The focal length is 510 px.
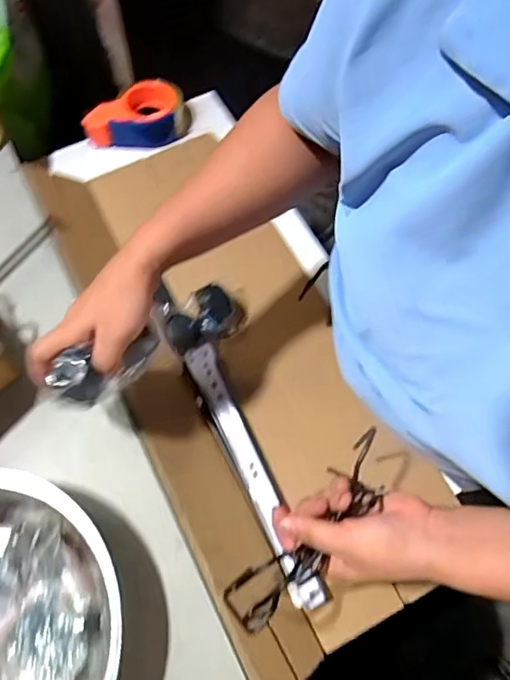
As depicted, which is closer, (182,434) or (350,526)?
(350,526)

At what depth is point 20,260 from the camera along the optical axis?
0.593m

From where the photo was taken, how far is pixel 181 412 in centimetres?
59.0

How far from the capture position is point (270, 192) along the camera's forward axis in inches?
17.15

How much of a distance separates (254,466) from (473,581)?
0.245m

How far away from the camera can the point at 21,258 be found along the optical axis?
0.595 metres

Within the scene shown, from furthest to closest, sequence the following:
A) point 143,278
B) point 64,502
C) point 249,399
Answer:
1. point 249,399
2. point 64,502
3. point 143,278

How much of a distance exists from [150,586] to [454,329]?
370 millimetres

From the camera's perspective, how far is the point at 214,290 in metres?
0.639

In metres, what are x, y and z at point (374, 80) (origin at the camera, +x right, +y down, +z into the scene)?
(0.057, -0.127, 0.252)

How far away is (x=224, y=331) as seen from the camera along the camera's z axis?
2.165 feet

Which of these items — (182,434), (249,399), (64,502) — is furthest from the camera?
(249,399)

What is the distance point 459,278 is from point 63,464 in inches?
16.09

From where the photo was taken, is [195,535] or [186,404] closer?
[195,535]

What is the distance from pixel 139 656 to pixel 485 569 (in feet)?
1.002

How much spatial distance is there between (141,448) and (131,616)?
153 mm

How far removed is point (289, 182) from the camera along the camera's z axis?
436 mm

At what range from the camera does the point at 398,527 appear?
0.407 metres

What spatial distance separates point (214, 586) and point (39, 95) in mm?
776

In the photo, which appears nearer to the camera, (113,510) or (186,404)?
(113,510)

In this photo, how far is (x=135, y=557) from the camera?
48.8 centimetres

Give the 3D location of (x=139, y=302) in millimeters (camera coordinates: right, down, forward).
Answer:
(-94, -30, 401)

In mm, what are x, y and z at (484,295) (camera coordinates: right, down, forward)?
(116, -23, 274)
